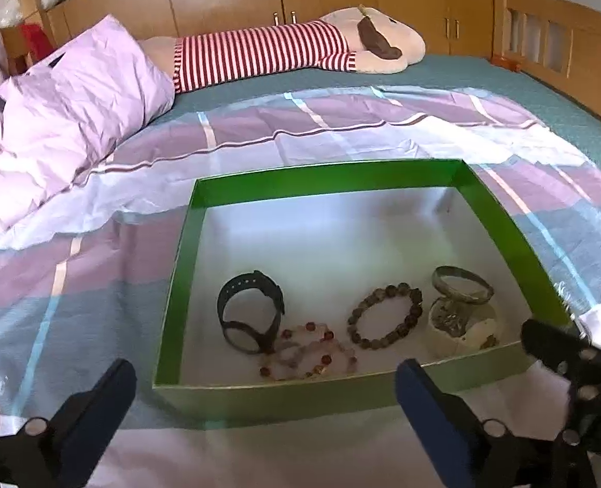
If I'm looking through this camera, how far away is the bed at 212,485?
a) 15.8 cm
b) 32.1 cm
a)
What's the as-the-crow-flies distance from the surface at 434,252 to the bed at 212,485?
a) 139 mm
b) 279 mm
b)
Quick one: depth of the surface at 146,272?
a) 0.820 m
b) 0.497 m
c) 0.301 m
c)
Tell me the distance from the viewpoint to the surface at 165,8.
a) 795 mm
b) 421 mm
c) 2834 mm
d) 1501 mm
a)
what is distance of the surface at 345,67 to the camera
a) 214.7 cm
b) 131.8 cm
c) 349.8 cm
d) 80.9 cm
d)
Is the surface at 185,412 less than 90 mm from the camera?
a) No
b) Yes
a)
